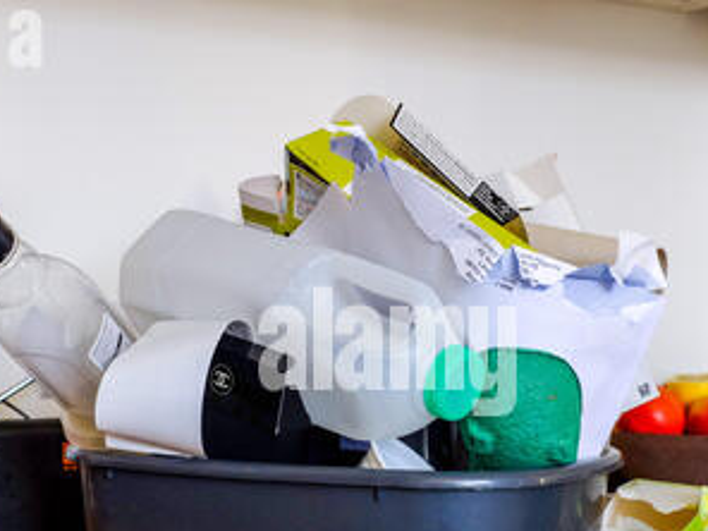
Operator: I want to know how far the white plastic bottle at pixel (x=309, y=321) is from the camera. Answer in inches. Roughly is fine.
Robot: 41
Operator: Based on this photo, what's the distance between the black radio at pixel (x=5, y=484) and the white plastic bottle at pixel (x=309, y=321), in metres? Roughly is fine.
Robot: 0.48
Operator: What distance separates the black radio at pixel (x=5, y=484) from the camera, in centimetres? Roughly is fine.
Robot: 142
